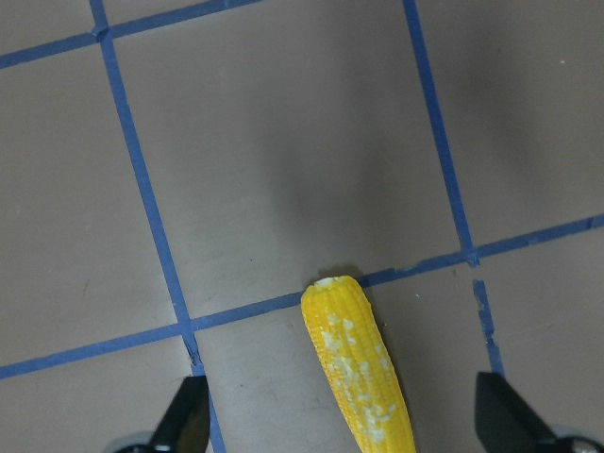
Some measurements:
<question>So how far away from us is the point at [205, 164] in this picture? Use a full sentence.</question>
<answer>The point at [205, 164] has a depth from the camera of 0.347 m.</answer>
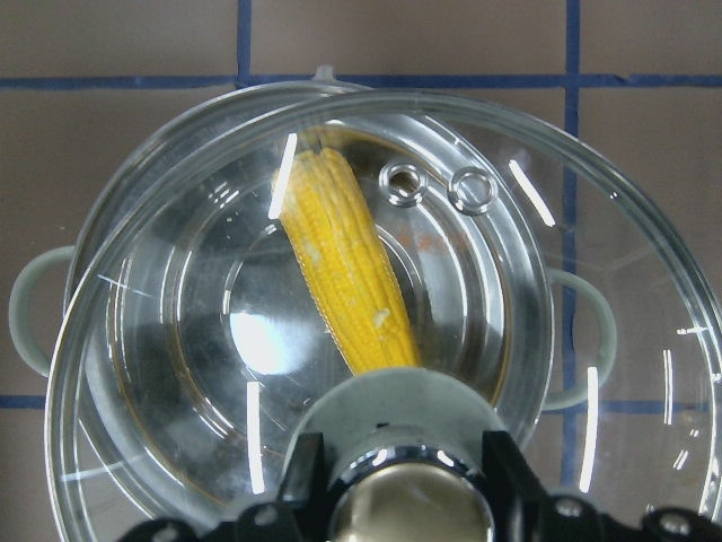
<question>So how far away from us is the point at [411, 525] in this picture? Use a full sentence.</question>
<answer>The point at [411, 525] has a depth from the camera of 0.129 m.</answer>
